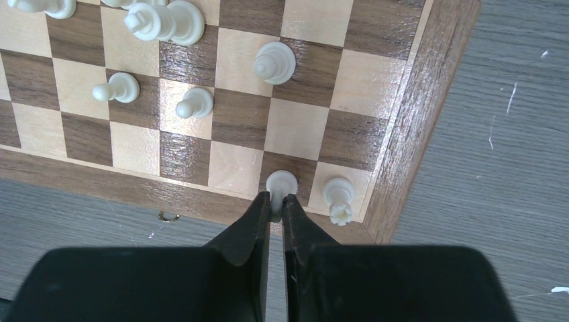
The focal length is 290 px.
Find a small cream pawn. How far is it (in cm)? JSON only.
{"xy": [196, 105], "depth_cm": 14.4}
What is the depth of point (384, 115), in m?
0.147
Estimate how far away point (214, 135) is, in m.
0.163
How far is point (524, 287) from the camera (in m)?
0.204
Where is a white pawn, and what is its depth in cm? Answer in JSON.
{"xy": [121, 90], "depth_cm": 14.9}
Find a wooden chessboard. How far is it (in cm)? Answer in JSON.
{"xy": [340, 123], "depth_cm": 15.2}
